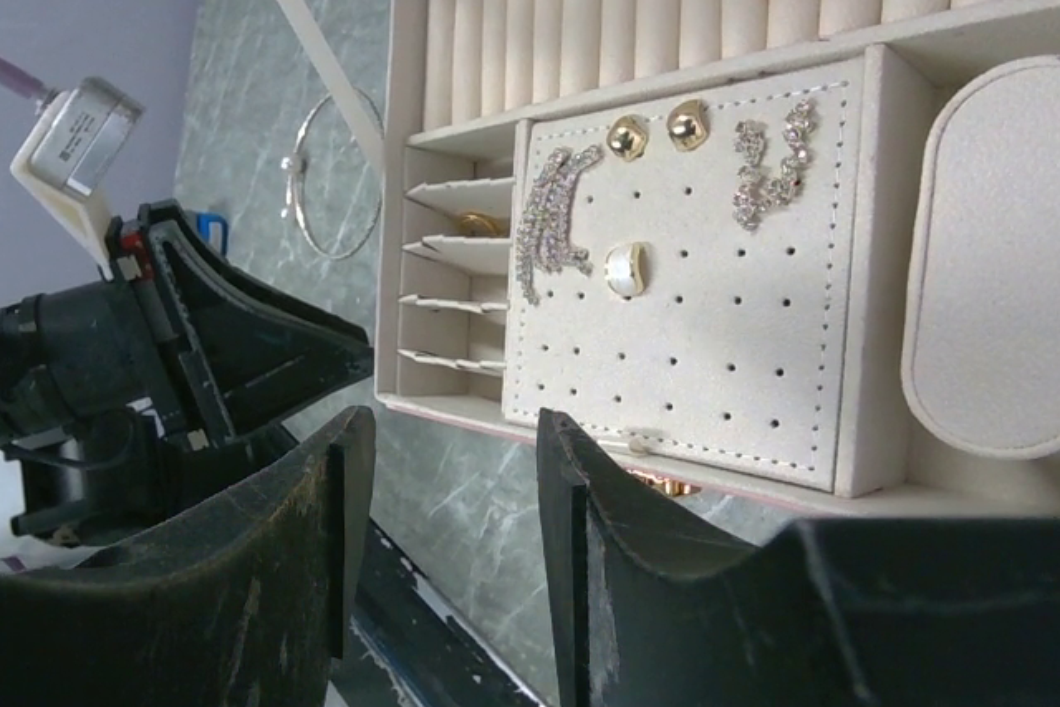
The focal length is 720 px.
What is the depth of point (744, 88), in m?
0.18
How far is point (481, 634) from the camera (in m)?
0.36
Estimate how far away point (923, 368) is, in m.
0.14
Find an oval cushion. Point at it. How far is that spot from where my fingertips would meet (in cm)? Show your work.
Where the fingertips would meet: pixel (455, 425), depth ≈ 14.9 cm
Oval cushion: pixel (1026, 255), depth ≈ 12.6 cm
Ahead = object depth − fingertip depth = 12.6 − 14.9 = -2.3 cm
Right of the fingertips ≈ 10.2 cm
Down from the fingertips ≈ -3.3 cm
Distance = √(ahead² + right² + down²) = √((-2.3)² + 10.2² + (-3.3)²) = 11.0 cm
